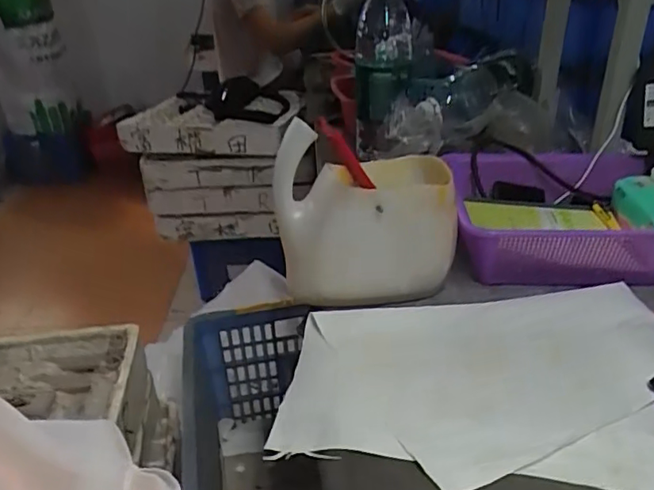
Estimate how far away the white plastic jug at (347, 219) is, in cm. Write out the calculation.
Edges: (299, 117), (300, 302)
True size ≈ 21.2 cm
Size in the image = sqrt((300 - 299)^2 + (302 - 117)^2) = 185 px
Focal length ≈ 560 px
Depth = focal length * true size / size in the image = 560 * 21.2 / 185 = 64.2 cm
